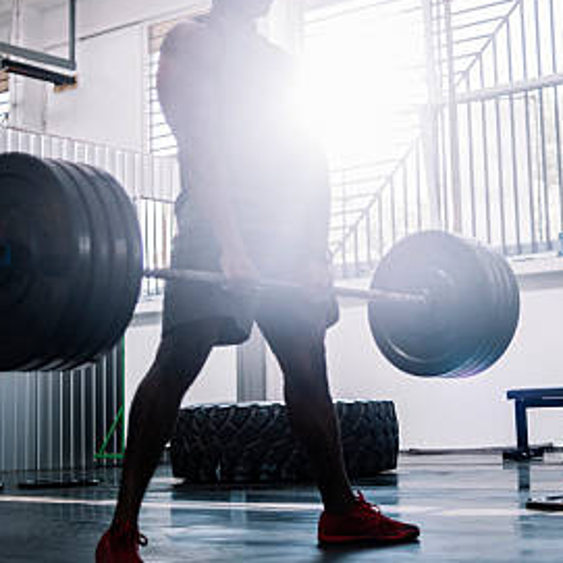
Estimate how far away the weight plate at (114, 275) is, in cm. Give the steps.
Opposite edges: (104, 169), (103, 356)
Physical size ≈ 29.4 cm
Size in the image = sqrt((104 - 103)^2 + (356 - 169)^2) = 187 px
Focal length ≈ 1110 px
Depth = focal length * physical size / size in the image = 1110 * 29.4 / 187 = 174.5 cm
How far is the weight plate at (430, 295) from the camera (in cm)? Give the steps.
Opposite edges: (430, 230), (430, 378)
Physical size ≈ 34.2 cm
Size in the image = 378 - 230 = 148 px
Depth = focal length * physical size / size in the image = 1110 * 34.2 / 148 = 256.5 cm
